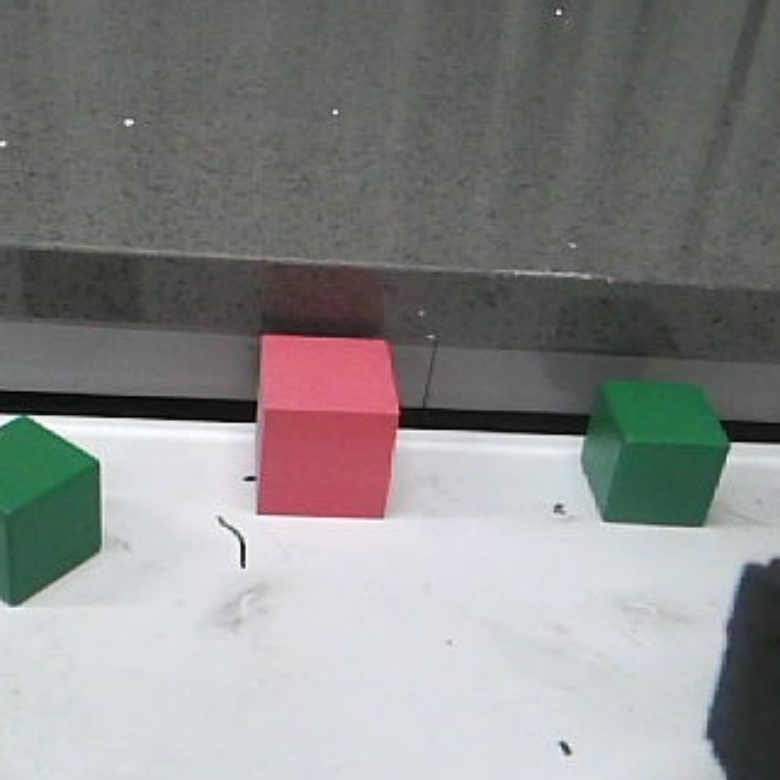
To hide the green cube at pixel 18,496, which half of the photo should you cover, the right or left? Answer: left
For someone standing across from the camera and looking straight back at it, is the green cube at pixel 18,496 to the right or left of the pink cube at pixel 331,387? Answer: right
